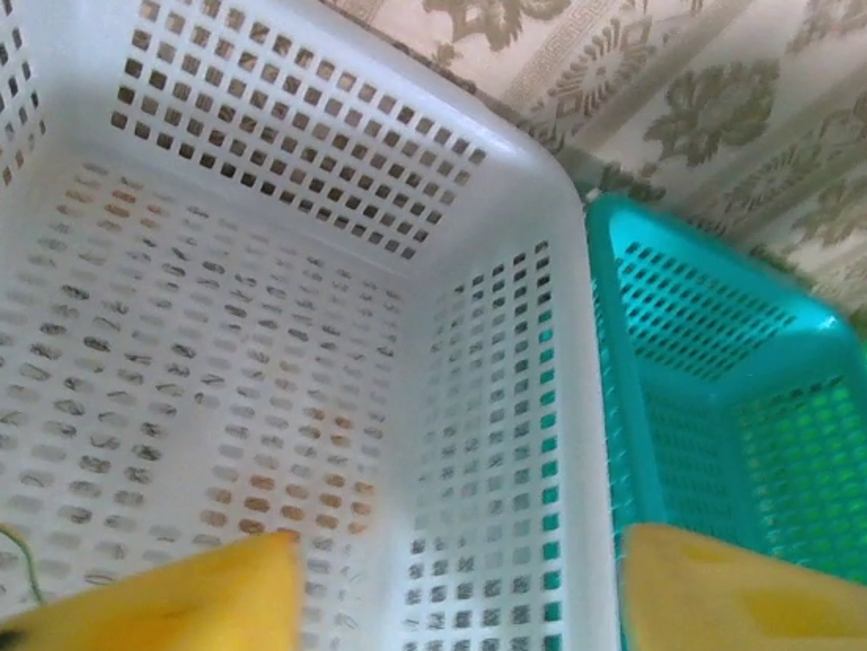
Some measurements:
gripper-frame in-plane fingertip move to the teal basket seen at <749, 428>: Right by 22.4 centimeters / down by 19.2 centimeters.
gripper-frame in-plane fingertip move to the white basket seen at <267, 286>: Left by 9.4 centimeters / down by 4.0 centimeters.
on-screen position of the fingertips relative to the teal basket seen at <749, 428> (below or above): Below.
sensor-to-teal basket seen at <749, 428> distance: 46.1 centimeters.
